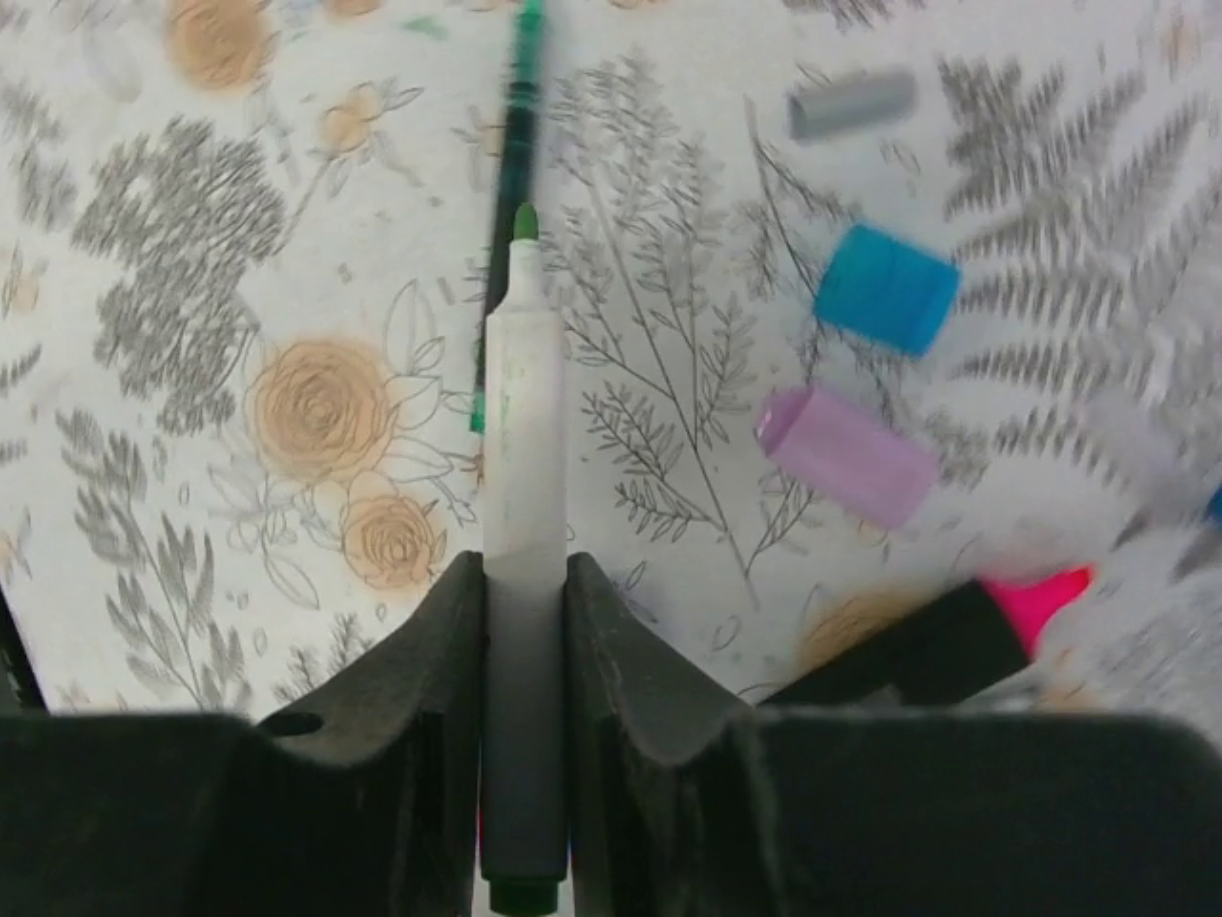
<question>Quick check: width of the blue cap at pixel [888, 287] in centimeters?</question>
<answer>3.2 cm.</answer>
<question>Find the depth of the blue cap at pixel [888, 287]. (in centimeters)</question>
<answer>21.2 cm.</answer>
<question>Exceeds 0.9 cm in width: the lilac cap at pixel [833, 447]? (Y/N)</question>
<answer>Y.</answer>
<question>How far back from the lens is the lilac cap at pixel [833, 447] in centimeters?</question>
<answer>21.1 cm.</answer>
<question>What would the lilac cap at pixel [833, 447] measure tip to tip in centimeters?</question>
<answer>4.6 cm.</answer>
